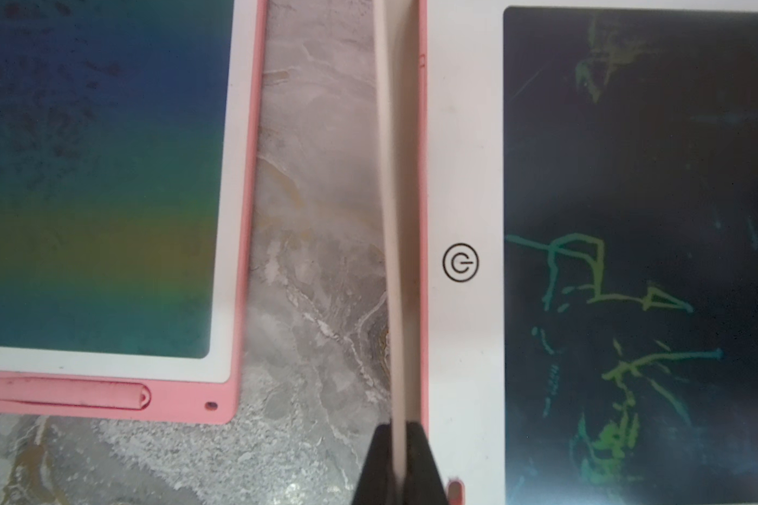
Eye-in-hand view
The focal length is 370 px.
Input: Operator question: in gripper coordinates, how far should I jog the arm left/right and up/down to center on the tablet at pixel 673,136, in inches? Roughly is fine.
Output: 4 inches to the right, 2 inches up
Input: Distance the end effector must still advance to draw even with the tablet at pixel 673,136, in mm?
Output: 70 millimetres
